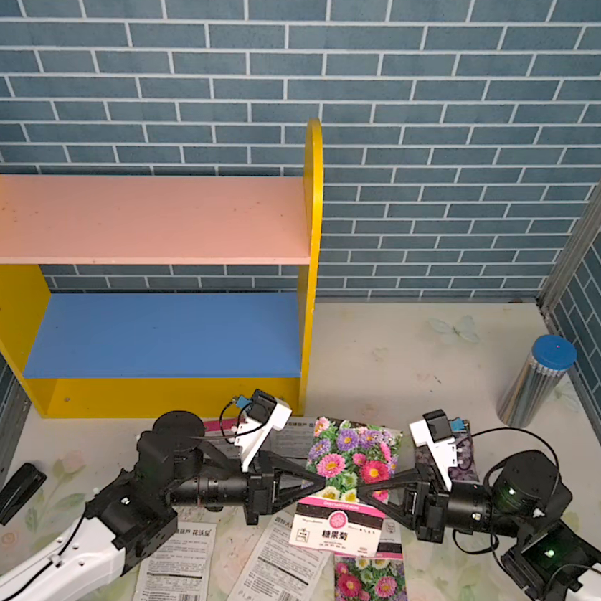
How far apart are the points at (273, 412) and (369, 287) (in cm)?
69.9
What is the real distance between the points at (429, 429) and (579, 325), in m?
0.726
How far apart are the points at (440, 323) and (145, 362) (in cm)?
67.2
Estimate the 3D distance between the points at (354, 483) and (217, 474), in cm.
17.7
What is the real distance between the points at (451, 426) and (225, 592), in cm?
45.3
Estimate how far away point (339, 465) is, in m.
0.664
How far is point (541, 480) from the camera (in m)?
0.571
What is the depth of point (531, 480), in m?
0.571
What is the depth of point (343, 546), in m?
0.677
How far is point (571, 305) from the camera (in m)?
1.192
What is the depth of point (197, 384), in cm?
108.0
